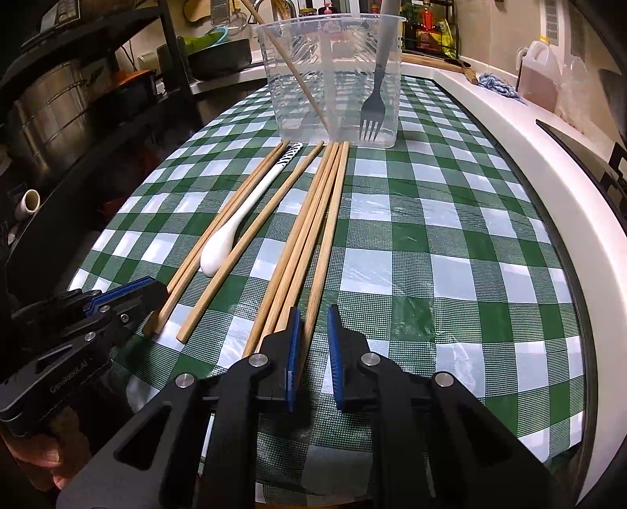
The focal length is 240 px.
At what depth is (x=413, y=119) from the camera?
29.7cm

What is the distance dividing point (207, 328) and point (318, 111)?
234 mm

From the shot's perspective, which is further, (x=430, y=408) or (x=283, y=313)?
(x=283, y=313)

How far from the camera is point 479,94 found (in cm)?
27.1

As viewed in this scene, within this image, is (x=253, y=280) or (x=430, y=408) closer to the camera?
(x=430, y=408)

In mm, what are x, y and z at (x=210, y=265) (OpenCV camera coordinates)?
(-70, 6, 153)

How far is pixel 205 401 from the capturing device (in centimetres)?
6.3

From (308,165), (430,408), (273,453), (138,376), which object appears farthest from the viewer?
(308,165)

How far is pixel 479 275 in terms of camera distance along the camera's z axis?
132mm

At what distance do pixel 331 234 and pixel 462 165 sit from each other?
180 mm

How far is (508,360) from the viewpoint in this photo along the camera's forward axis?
0.10 metres

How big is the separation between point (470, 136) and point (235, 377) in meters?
0.39

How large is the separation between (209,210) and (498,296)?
23.9 cm

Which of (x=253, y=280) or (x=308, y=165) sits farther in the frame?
(x=308, y=165)

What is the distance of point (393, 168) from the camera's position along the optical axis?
211 millimetres

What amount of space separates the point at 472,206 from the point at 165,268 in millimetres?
259

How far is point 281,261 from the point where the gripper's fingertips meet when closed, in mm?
45

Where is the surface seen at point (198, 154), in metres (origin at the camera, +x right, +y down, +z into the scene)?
(-0.160, -0.141, 0.286)

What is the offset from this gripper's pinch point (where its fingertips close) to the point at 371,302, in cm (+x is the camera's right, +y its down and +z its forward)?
(3.2, -1.0, 0.3)

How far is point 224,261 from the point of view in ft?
0.51

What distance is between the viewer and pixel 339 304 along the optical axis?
134 mm

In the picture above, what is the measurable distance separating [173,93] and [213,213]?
31.55 inches

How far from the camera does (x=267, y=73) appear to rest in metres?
0.20

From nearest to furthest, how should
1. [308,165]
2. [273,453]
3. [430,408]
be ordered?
1. [430,408]
2. [273,453]
3. [308,165]

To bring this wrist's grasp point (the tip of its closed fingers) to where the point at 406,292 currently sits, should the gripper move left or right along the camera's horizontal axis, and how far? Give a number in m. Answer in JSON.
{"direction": "right", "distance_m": 0.053}

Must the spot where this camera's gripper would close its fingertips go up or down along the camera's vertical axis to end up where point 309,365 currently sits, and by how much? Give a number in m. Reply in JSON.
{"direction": "down", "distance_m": 0.019}

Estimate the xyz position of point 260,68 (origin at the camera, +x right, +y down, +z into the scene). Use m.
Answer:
(-0.165, -0.584, 0.568)
